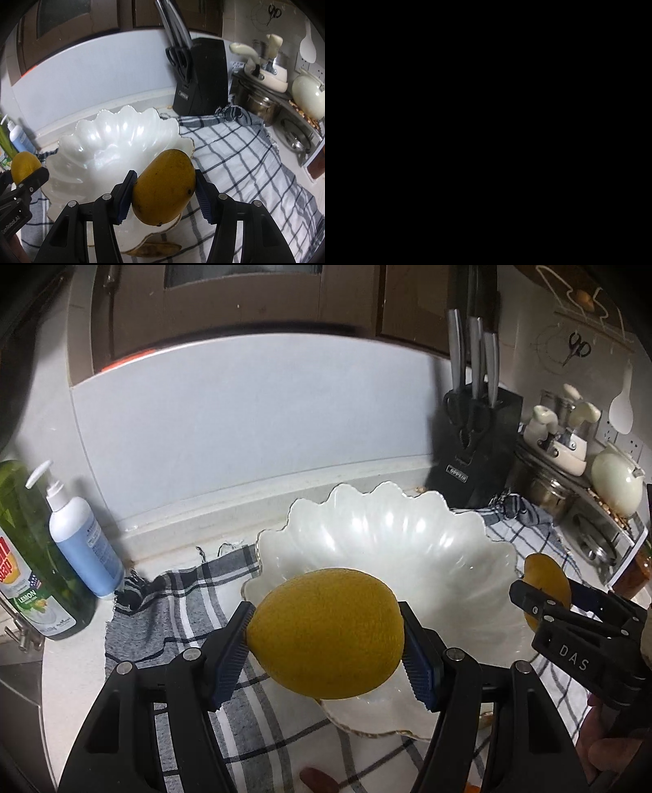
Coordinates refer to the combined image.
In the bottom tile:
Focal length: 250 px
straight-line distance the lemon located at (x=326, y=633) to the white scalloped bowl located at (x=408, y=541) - 25.0 centimetres
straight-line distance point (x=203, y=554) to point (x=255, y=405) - 19.3 centimetres
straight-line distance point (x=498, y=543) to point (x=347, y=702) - 24.0 centimetres
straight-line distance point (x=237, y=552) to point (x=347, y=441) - 21.3 centimetres
